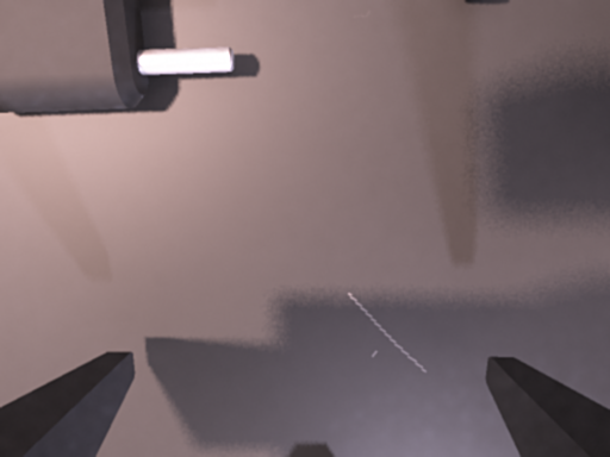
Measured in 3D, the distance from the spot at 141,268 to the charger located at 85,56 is 4.7 centimeters.
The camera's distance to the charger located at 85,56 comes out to 8.2 centimeters.
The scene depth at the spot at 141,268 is 10.7 centimeters.
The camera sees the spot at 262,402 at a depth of 11.7 centimeters.
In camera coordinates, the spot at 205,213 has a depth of 10.4 centimeters.
